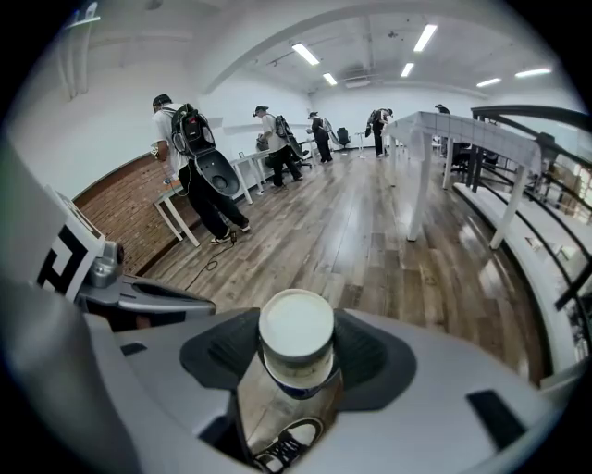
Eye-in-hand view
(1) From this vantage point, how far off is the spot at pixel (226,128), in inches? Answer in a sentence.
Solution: Measured from the camera, the spot at pixel (226,128) is 85.2 inches away.
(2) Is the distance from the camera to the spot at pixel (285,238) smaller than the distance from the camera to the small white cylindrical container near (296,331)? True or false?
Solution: False.
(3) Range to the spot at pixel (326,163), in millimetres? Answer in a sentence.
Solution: The spot at pixel (326,163) is at a depth of 3700 millimetres.
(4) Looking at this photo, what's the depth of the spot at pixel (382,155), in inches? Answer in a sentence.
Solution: Seen from the camera, the spot at pixel (382,155) lies at a depth of 129.5 inches.
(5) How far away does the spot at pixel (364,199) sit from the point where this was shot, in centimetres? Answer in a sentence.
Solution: The spot at pixel (364,199) lies at roughly 140.7 centimetres from the camera.
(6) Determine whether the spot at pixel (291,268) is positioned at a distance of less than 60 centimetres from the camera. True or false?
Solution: False.
